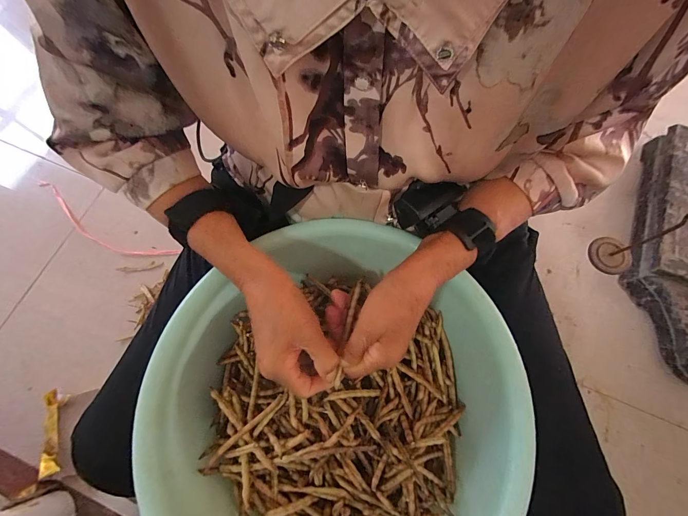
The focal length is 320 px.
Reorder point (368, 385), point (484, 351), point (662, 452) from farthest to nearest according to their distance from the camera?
point (662, 452)
point (368, 385)
point (484, 351)

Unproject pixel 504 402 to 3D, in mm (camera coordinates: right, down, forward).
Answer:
(144, 129, 287)

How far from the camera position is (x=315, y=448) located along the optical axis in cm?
29.4

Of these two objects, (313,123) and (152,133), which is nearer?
(313,123)

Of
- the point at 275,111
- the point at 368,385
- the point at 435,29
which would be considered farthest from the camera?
the point at 368,385

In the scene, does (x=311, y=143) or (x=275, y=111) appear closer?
(x=275, y=111)

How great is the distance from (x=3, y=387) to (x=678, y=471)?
4.687 ft

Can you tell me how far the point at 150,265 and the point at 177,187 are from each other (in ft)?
2.073

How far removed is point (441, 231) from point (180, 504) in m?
0.328

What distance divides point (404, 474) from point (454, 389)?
107 mm

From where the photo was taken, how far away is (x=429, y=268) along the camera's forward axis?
10.73 inches

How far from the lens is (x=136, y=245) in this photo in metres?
0.835

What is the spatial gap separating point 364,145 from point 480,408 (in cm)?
27.0

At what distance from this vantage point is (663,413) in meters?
0.669

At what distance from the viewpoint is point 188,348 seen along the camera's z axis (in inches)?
12.33

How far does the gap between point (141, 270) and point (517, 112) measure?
873 mm

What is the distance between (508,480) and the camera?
25.8 cm

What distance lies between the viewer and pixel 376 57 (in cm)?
20.9

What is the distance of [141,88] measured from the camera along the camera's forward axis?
24.4 centimetres

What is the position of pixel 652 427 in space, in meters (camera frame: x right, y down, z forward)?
(0.638, 0.350, 0.660)

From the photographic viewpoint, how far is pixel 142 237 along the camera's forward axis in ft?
2.763

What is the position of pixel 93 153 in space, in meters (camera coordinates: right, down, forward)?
(-0.210, -0.088, 0.269)
